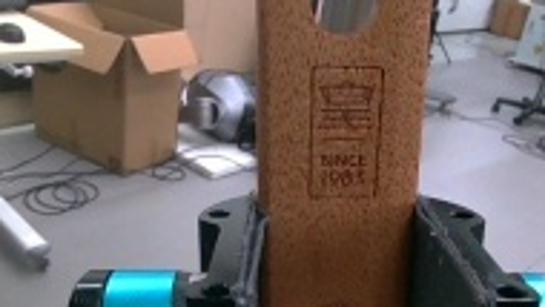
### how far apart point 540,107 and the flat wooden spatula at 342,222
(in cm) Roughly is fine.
About 411 cm.

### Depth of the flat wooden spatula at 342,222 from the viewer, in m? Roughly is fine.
Estimated at 0.09 m.

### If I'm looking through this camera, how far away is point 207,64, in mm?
Estimated at 3325 mm.

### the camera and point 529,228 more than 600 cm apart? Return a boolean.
false

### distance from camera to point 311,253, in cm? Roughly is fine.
9 cm, roughly.

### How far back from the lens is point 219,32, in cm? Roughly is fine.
Roughly 331 cm from the viewpoint.

